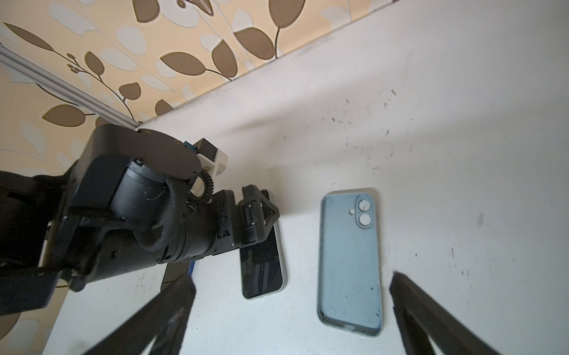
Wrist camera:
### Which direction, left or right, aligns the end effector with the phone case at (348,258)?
right

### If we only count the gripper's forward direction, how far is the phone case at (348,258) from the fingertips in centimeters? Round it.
12

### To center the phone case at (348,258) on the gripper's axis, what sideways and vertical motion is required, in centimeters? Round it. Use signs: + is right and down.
(7, 11)

